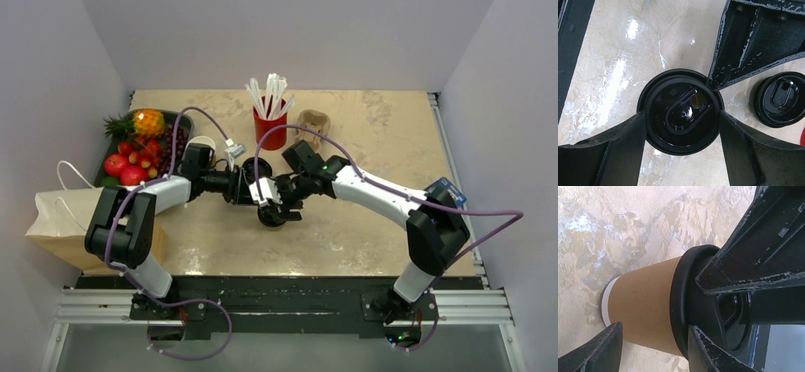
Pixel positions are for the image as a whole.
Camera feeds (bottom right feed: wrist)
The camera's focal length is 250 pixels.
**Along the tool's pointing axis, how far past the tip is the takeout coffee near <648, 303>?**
2.1 cm.

